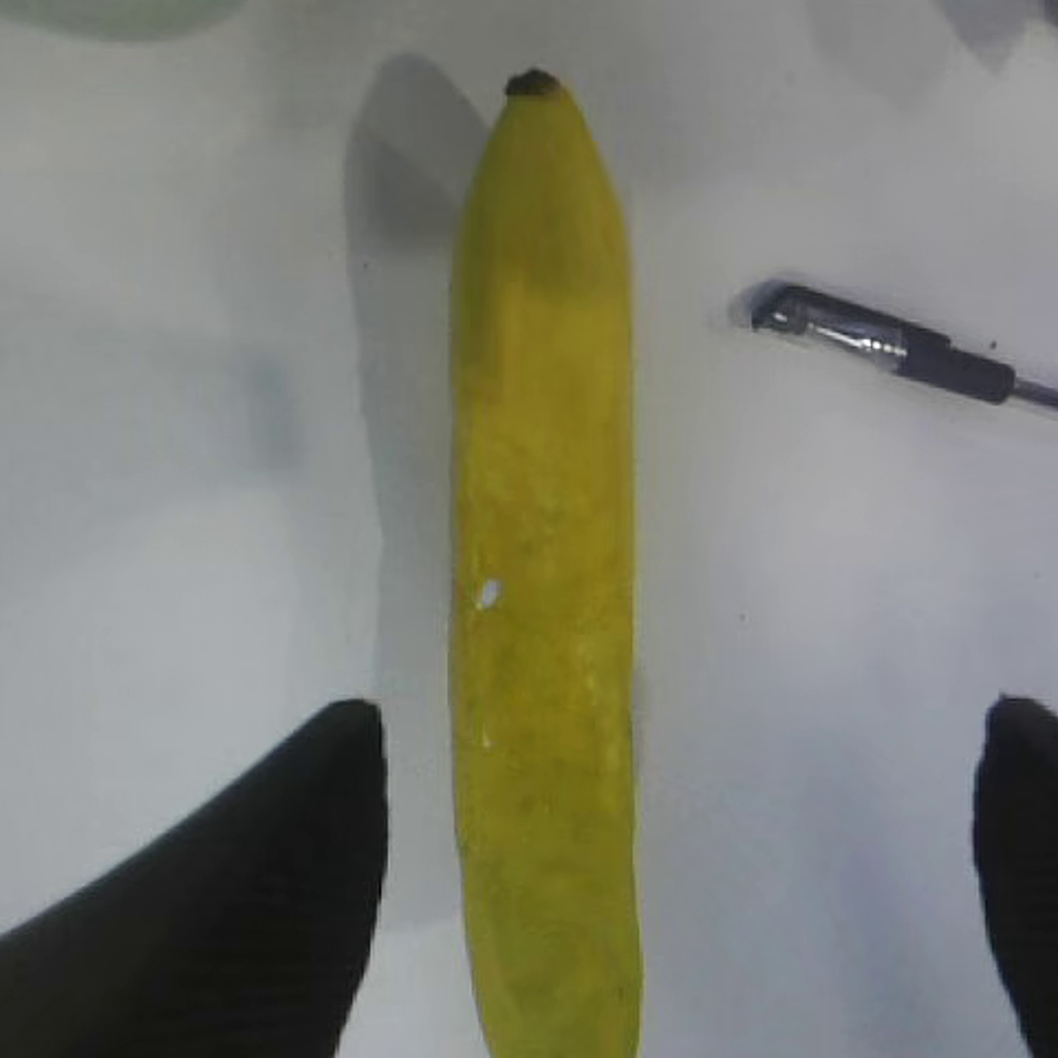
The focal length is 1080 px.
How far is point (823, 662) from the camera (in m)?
0.273
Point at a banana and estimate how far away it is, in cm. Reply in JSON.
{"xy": [543, 384], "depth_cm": 20.6}
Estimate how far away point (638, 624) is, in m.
0.258
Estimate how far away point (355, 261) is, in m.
0.229
